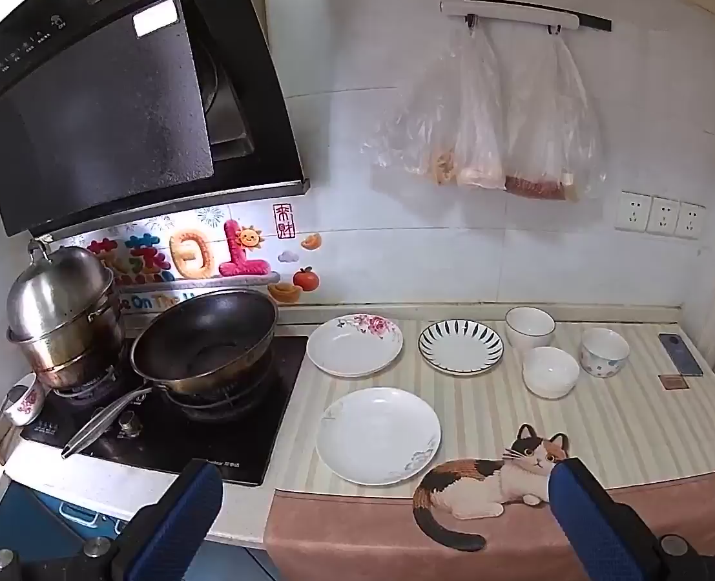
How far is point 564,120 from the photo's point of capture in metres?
0.565

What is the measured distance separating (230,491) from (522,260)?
28.50 inches

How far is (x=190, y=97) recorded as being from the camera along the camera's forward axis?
1.590ft

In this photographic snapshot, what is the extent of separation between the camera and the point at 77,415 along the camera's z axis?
0.705 m

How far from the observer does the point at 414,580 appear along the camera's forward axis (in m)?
0.462

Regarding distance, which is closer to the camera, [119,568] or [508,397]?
[119,568]

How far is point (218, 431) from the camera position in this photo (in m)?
0.654

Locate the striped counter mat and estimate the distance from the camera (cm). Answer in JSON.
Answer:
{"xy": [640, 422], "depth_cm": 55.7}

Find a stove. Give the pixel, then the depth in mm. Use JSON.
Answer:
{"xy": [175, 422], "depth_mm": 679}

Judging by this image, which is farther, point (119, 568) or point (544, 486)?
point (544, 486)

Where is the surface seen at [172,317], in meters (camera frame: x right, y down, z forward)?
(-0.394, 0.047, 0.774)

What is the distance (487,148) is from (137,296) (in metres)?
0.928

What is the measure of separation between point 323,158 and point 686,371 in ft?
2.965

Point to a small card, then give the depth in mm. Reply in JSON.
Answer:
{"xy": [672, 382], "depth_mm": 623}

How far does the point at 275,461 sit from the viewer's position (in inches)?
23.42

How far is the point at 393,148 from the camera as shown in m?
0.645

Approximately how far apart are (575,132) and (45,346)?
3.536 ft

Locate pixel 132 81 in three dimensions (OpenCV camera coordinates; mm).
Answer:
(-345, -331, 471)

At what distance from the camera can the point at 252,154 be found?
0.659 metres

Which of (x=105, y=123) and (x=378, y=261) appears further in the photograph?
(x=378, y=261)

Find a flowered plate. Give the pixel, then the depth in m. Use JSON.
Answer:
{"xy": [354, 345], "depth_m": 0.845}

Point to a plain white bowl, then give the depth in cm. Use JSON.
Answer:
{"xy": [551, 372], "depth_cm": 66.8}

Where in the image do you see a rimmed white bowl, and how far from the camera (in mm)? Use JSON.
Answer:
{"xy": [530, 327], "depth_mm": 803}
